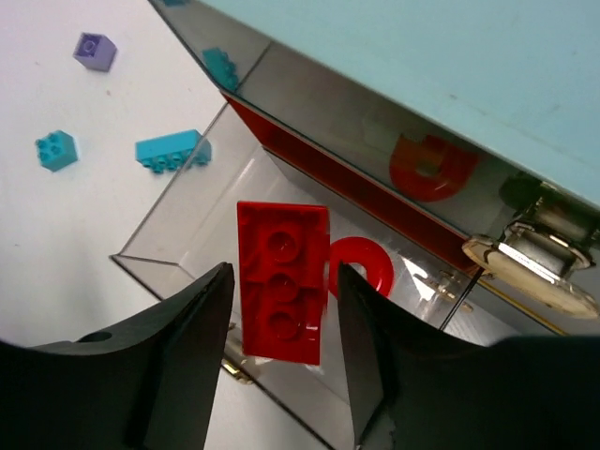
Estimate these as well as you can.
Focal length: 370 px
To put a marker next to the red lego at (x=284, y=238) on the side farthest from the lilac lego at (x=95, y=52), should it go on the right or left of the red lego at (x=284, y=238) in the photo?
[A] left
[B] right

B

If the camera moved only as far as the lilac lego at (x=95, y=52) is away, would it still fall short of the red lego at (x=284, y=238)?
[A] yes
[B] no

B

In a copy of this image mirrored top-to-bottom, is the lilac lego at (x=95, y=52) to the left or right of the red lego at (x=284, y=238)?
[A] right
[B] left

B

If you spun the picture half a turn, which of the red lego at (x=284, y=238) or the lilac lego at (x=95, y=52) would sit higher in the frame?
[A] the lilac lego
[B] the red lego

B

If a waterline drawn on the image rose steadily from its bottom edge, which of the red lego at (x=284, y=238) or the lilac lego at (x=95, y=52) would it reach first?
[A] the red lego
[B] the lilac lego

A

